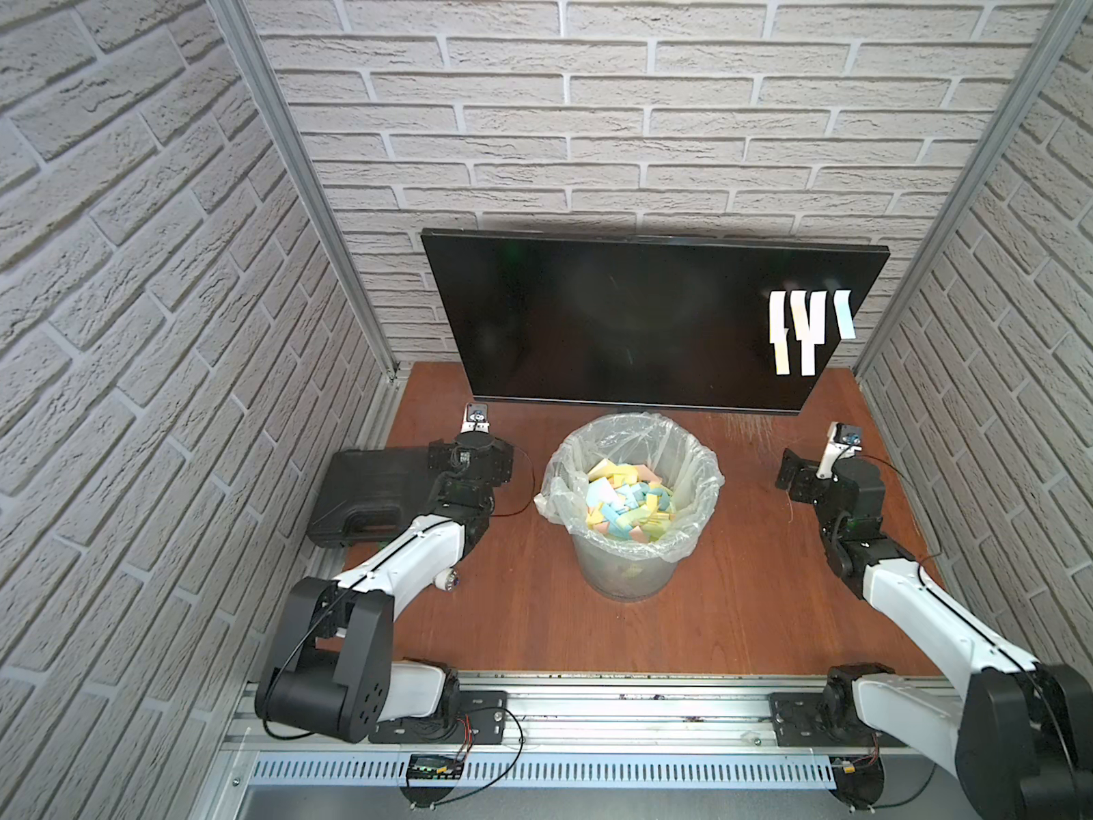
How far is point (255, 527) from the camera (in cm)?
78.9
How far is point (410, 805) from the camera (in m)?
0.684
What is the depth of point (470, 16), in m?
0.719
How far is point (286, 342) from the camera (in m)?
0.859
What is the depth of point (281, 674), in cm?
43.6
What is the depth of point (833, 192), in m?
0.923
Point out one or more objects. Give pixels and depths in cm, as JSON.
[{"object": "black plastic case", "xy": [363, 489], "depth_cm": 93.2}]
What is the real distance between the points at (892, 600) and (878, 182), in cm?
75.3
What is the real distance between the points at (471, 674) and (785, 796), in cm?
50.2
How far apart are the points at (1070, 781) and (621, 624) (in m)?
0.572
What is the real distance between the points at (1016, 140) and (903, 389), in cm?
49.4
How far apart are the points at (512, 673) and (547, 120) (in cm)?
92.0
